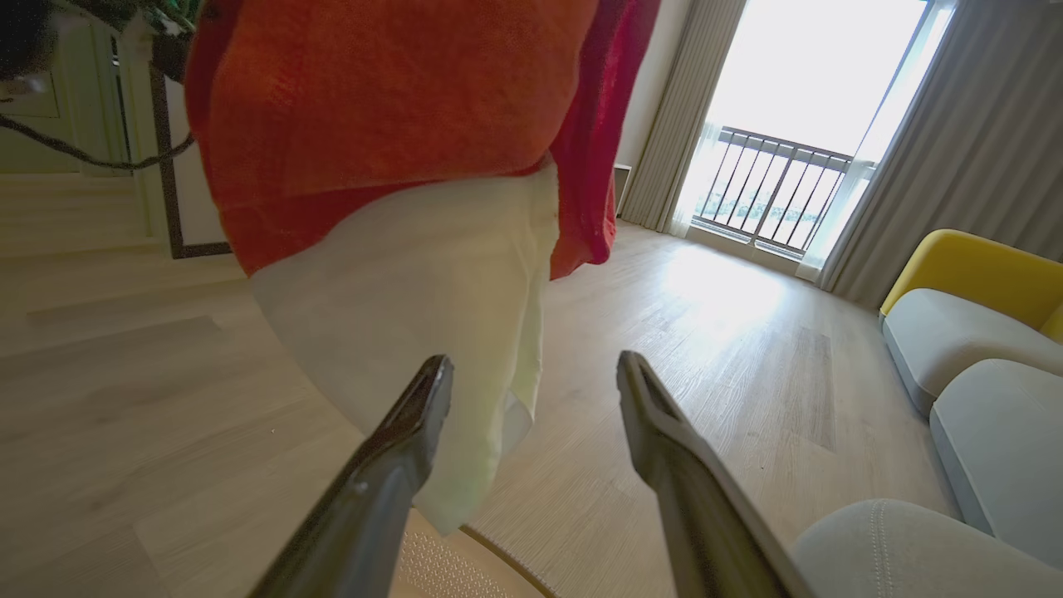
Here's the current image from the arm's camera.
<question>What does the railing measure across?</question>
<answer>approximately 88cm</answer>
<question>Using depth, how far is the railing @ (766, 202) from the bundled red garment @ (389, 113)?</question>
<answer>approximately 391cm</answer>
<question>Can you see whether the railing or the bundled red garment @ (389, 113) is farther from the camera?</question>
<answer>the railing</answer>
